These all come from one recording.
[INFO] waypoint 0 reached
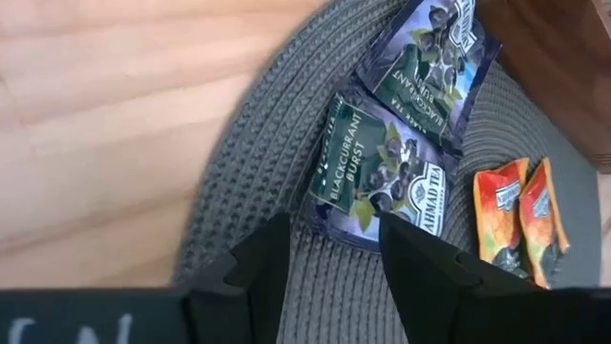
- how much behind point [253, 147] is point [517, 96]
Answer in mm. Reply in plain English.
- By about 98 millimeters.
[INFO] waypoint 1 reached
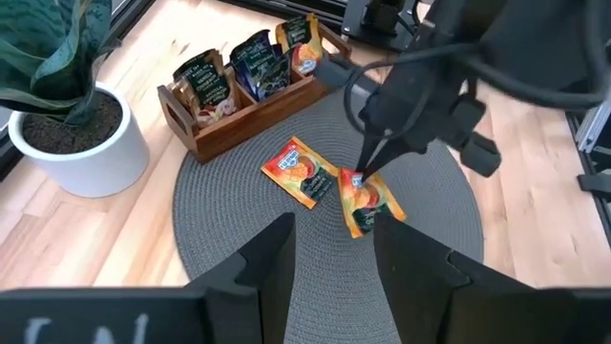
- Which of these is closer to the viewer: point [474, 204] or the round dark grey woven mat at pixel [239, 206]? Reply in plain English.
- The closer one is the round dark grey woven mat at pixel [239, 206].
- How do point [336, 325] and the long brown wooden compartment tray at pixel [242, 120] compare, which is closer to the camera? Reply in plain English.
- Point [336, 325], by the look of it.
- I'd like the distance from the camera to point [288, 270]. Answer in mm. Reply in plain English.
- I'd estimate 90 millimeters.
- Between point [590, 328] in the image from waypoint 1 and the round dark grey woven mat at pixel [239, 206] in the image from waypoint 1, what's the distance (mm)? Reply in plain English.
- Roughly 327 millimeters in a straight line.
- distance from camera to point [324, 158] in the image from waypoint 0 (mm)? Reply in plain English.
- It's about 113 millimeters away.
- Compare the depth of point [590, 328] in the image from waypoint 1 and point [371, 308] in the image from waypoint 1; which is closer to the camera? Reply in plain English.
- Point [590, 328] in the image from waypoint 1.
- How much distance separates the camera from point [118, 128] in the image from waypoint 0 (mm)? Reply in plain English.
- 85 millimeters.
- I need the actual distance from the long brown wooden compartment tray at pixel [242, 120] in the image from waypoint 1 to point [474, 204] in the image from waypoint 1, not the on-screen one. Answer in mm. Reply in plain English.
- ~313 millimeters
